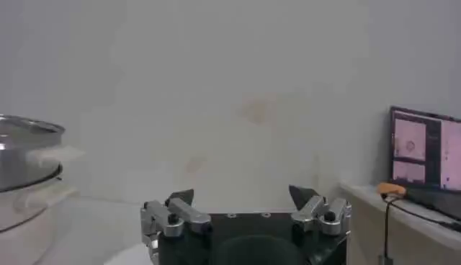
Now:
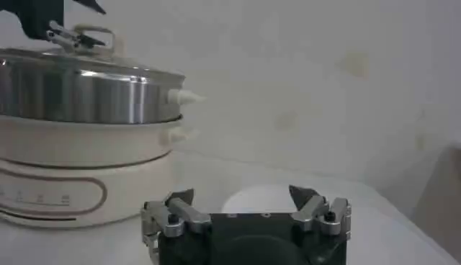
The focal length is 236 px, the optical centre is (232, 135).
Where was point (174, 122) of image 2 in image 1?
[40, 184]
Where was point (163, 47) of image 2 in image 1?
[63, 86]
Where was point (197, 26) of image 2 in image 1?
[102, 67]
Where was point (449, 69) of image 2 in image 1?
[331, 118]
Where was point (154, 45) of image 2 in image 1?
[53, 83]
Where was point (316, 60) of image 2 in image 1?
[221, 107]
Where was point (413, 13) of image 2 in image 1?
[300, 70]
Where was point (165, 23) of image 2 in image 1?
[66, 62]
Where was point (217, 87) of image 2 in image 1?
[124, 129]
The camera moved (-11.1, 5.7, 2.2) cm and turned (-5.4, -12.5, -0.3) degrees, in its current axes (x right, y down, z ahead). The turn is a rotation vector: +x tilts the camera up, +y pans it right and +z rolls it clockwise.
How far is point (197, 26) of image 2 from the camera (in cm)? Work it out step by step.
In image 1: (102, 67)
Lens distortion: small
Without the rotation = (102, 67) rotated by (5.4, 12.5, 0.3) degrees = (160, 49)
Parallax in x = 160 − 197 = -37 px
Pixels from centre = 160 − 232 = -72 px
Depth = (focal length × move right − pixels from centre × move ahead) / parallax = (236 × (-11.1) − (-72) × 2.2) / (-37) = (-2619.6 − (-158.4)) / (-37) = -2461.2 / (-37) = 66.5 cm
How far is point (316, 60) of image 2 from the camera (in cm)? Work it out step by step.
In image 1: (221, 107)
Lens distortion: small
Without the rotation = (221, 107) rotated by (5.4, 12.5, 0.3) degrees = (273, 84)
Parallax in x = 273 − 316 = -43 px
Pixels from centre = 273 − 232 = 41 px
Depth = (focal length × move right − pixels from centre × move ahead) / parallax = (236 × (-11.1) − 41 × 2.2) / (-43) = (-2619.6 − 90.2) / (-43) = -2709.8 / (-43) = 63.0 cm
